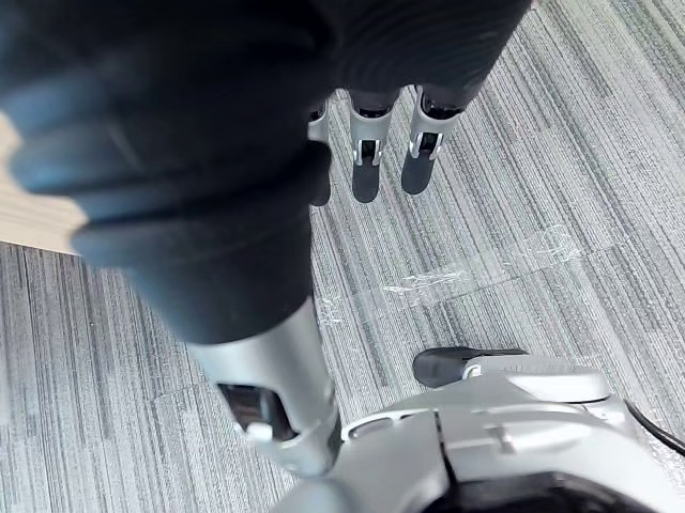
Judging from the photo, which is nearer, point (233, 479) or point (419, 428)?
point (419, 428)

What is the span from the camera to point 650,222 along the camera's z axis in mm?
494

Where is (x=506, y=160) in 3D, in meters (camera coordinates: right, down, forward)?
(0.304, -0.191, 0.568)

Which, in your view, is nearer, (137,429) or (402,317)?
(402,317)

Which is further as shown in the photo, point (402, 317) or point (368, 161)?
point (402, 317)

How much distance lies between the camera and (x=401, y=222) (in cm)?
61.3

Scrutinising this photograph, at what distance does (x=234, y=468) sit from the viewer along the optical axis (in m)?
0.654

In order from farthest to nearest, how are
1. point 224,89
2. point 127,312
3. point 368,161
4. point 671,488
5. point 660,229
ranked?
1. point 127,312
2. point 660,229
3. point 368,161
4. point 671,488
5. point 224,89

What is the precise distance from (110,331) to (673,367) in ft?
3.660

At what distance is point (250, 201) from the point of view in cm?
4.8

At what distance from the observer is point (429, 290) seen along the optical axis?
58.0 centimetres

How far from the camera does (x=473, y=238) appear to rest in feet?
1.863

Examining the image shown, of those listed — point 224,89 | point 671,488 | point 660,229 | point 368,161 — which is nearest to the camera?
point 224,89

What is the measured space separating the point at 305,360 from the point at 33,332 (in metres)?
1.230

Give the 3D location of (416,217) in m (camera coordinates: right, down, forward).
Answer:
(0.156, -0.097, 0.604)

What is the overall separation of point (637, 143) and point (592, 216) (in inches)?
5.36

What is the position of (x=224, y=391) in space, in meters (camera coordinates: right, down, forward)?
(-0.022, 0.025, 0.065)

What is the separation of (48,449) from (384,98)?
1177mm

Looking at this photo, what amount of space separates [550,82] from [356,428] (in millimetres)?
692

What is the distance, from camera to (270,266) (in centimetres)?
5.4

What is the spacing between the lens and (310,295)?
64 mm

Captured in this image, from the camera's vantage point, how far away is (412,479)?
96 millimetres

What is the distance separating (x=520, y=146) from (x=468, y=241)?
186mm
